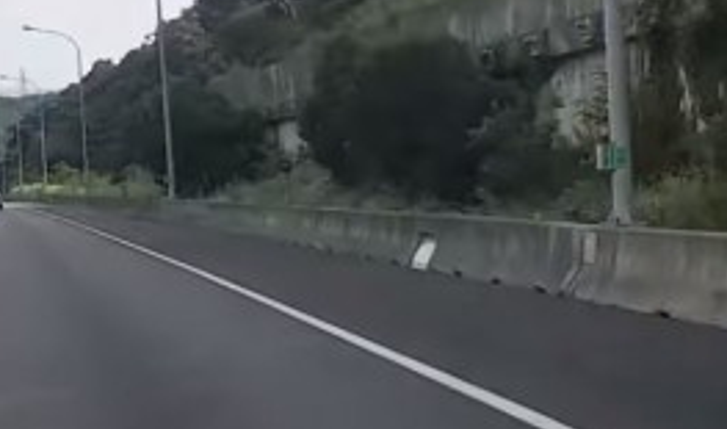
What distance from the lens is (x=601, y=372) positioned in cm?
1286

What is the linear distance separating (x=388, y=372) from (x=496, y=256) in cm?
915

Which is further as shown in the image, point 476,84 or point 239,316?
point 476,84

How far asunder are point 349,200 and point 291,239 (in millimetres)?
2375

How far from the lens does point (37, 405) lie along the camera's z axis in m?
12.5

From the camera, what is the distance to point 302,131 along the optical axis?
41.3m

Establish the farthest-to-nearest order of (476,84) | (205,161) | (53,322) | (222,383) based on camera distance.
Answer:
(205,161) > (476,84) > (53,322) > (222,383)

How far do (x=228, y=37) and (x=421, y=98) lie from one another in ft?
151

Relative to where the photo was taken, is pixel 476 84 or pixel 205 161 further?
pixel 205 161

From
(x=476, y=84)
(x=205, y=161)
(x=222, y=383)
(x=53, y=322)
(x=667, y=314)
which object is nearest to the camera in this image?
(x=222, y=383)

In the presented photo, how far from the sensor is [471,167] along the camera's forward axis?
3427 cm

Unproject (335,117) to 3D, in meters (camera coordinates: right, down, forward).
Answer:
(-0.59, -2.06, 37.18)

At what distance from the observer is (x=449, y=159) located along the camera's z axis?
34.4m

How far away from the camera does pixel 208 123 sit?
64.8m

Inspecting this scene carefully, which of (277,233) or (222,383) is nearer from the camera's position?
(222,383)

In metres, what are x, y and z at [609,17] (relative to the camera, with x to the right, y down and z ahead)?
(2.80, -2.24, 19.71)

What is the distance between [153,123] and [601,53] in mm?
46836

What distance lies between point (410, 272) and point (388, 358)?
35.6 ft

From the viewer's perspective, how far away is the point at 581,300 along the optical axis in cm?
1881

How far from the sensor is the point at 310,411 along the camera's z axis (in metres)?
11.6

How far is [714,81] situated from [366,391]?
614 inches

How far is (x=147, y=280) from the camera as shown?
26334 mm

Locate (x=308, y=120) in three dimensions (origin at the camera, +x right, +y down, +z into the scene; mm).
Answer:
(-1254, -2141, 39789)
